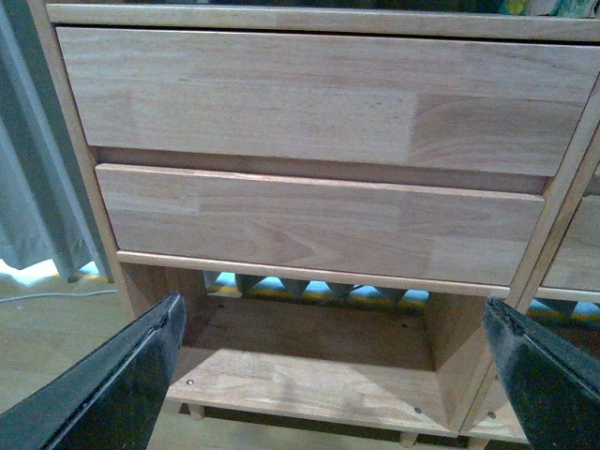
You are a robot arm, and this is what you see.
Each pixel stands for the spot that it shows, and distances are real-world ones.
How far is the spot at pixel (340, 186) located from the spot at pixel (309, 238)? around 8.5 cm
Work out how far the spot at pixel (217, 161) is from the spot at pixel (178, 105). around 7.6 cm
Let me know whether the spot at pixel (217, 161) is farther from the camera than 20 cm. Write 1 for yes and 0 for no. 1
What is the distance between the camera and the spot at pixel (178, 105)? around 41.2 cm
At what distance from the camera does the spot at pixel (271, 202) appear? around 46.3 cm
Are the camera and the spot at pixel (519, 243) separated by more than 110 cm? Write 1 for yes and 0 for no. 0
Estimate depth: the spot at pixel (309, 238). around 48.5 cm
